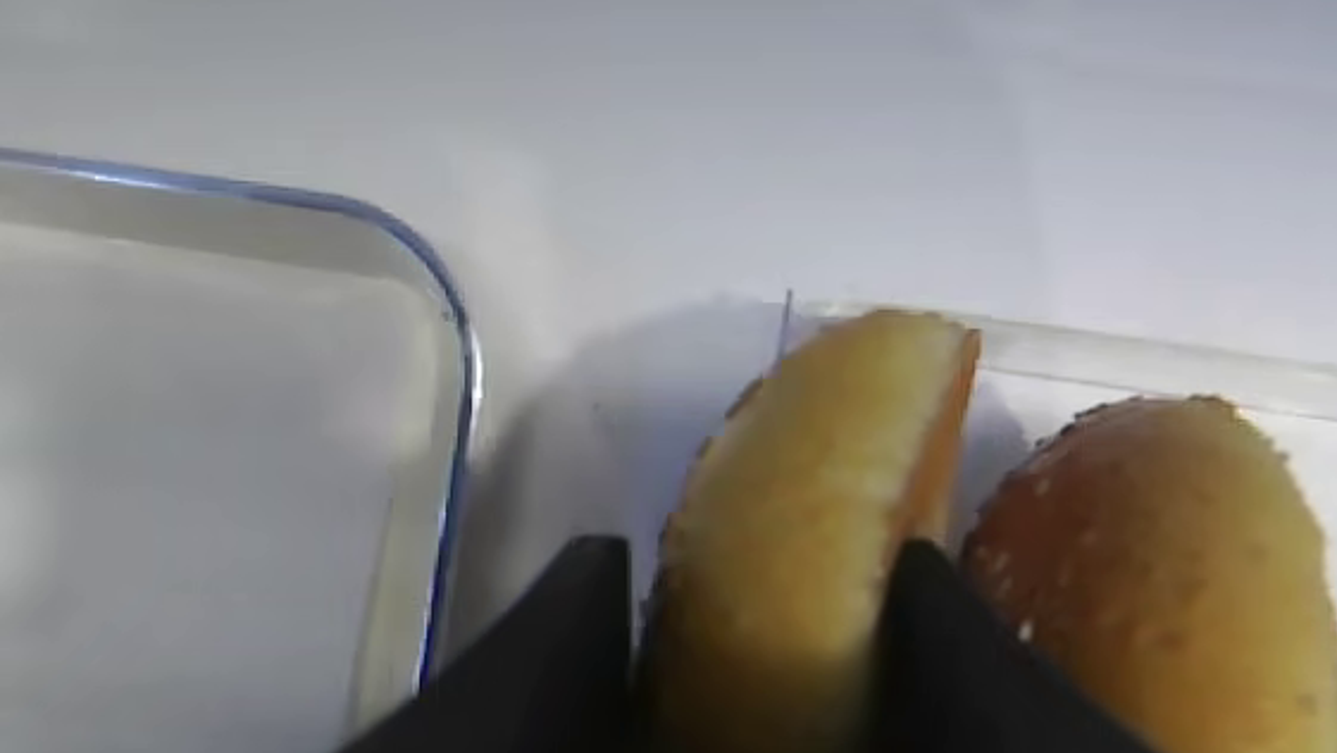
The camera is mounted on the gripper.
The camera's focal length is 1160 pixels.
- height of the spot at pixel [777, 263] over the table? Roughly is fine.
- 0 cm
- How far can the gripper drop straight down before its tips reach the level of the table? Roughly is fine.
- 9 cm
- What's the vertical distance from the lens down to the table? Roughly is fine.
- 21 cm
